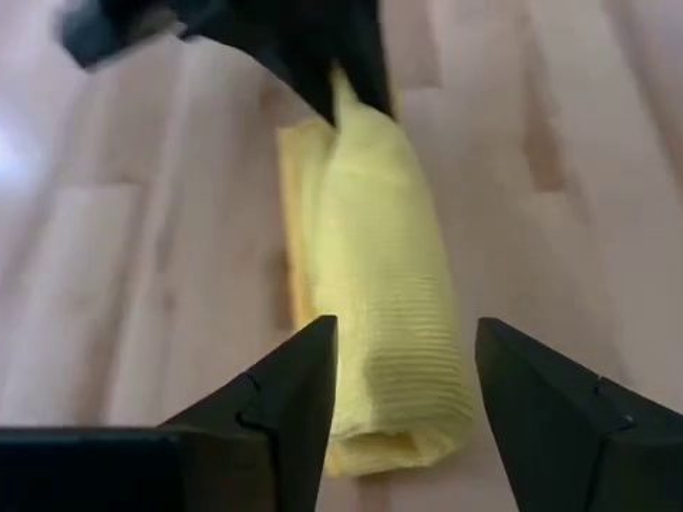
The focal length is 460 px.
Say the depth of the spot at (20, 309). Report lengths in m. Just the number. 0.185
Find the real distance, not the image one, between the spot at (288, 480) and the spot at (113, 316). Report lengths in m. Just the number. 0.138
Along the viewing direction, how far away is the spot at (308, 74) (m)? Just the number. 0.186
Of the spot at (447, 111) and the spot at (288, 480), which is a longer way from the camera? spot at (447, 111)
which is deeper the spot at (648, 414) or the spot at (113, 316) spot at (113, 316)
What depth does the camera see the spot at (299, 460) at (m)? Just the number. 0.072
